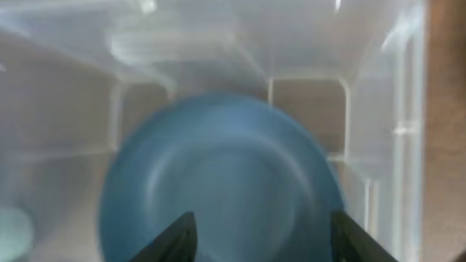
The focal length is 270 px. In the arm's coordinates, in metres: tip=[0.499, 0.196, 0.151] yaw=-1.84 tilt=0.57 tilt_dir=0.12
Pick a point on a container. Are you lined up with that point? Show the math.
Container: pixel (85, 87)
Spot straight below the gripper: (295, 184)
Gap right in the image ≈ -0.244 m
Gap up in the image ≈ 0.101 m
Image right, in the arm's axes = (cos(yaw), sin(yaw)) = (cos(-1.84), sin(-1.84)) = (-0.266, -0.964)
Image up, in the arm's axes = (-sin(yaw), cos(yaw)) = (0.964, -0.266)
Move = gap right × image right + gap up × image up = -0.244 × (-0.266, -0.964) + 0.101 × (0.964, -0.266) = (0.162, 0.208) m
New position = tip + move = (0.499, 0.196) + (0.162, 0.208) = (0.661, 0.404) m
Distance to move = √(0.162² + 0.208²) = 0.264 m
Lined up (within 0.02 m)? 0.264 ≥ 0.02, so no
